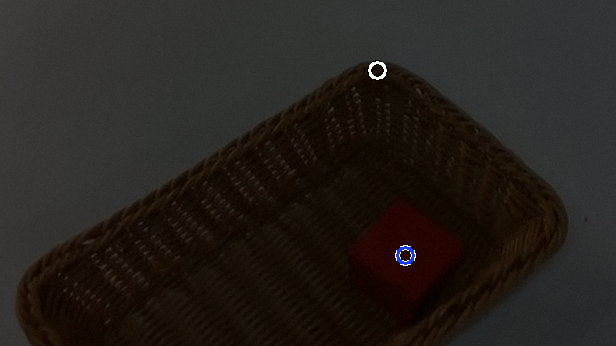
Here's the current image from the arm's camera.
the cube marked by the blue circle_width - 2.1 inches
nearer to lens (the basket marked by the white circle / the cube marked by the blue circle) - the cube
